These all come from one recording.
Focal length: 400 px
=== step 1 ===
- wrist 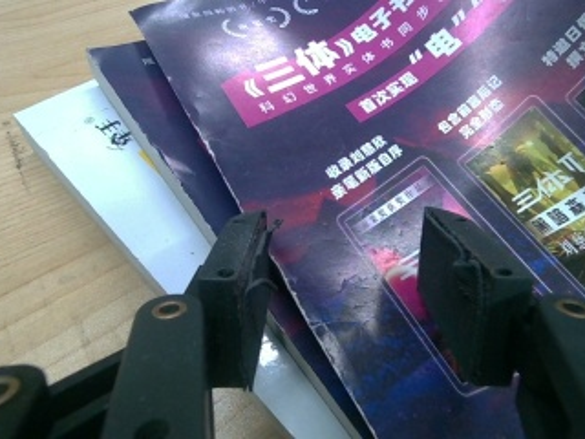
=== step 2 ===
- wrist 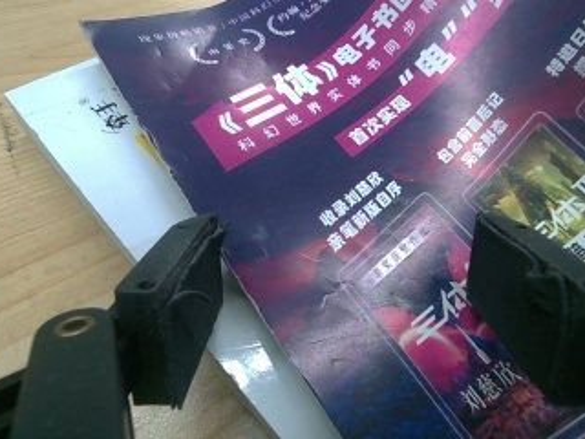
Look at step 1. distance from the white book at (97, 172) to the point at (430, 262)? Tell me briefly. 11.3 cm or so.
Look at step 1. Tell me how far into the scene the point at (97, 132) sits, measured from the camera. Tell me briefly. Close to 14.8 cm.
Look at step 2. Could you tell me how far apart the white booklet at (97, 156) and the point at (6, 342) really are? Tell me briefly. About 6.1 cm.
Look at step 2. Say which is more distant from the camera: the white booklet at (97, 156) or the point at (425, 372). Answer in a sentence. The white booklet at (97, 156) is the farther one.
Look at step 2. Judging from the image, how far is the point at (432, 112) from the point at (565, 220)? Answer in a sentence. It comes to 5.5 cm.
